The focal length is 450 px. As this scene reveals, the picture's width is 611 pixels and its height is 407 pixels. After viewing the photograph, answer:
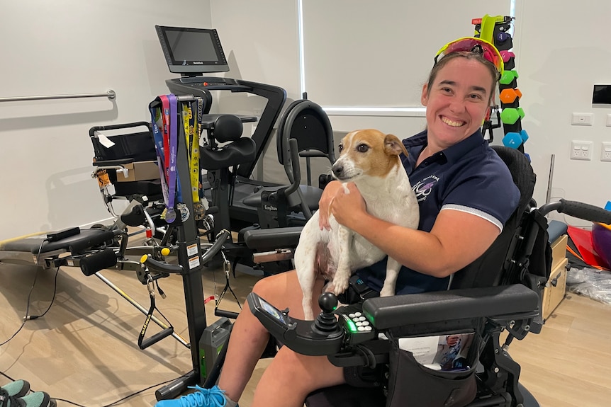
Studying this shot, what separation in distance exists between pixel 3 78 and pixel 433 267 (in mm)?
3670

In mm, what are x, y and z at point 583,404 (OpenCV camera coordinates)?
(1057, 766, 1712)

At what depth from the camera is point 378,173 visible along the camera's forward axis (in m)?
1.18

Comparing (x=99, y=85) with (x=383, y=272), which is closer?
(x=383, y=272)

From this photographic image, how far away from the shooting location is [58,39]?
3660mm

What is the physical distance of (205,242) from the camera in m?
3.41

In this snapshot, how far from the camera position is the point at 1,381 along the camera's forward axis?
200cm

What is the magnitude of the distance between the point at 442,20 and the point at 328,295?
2.91 m

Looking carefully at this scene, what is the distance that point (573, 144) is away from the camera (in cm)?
287

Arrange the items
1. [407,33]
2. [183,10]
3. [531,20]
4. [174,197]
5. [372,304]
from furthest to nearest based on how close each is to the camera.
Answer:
1. [183,10]
2. [407,33]
3. [531,20]
4. [174,197]
5. [372,304]

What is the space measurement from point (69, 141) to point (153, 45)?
123 cm

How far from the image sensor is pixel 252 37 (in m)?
4.49

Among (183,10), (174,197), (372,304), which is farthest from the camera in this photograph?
(183,10)

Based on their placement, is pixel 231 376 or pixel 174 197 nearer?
pixel 231 376

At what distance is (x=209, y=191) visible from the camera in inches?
147

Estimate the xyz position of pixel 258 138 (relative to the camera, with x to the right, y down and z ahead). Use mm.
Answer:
(-404, -558, 3850)

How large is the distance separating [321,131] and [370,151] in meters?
1.34

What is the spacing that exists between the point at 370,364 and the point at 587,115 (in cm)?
257

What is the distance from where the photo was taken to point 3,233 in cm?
353

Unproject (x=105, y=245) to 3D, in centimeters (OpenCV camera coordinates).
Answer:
(-108, 23, 243)

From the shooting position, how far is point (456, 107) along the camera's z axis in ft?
3.80

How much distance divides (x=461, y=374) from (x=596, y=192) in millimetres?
2402

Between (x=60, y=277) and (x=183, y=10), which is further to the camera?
(x=183, y=10)
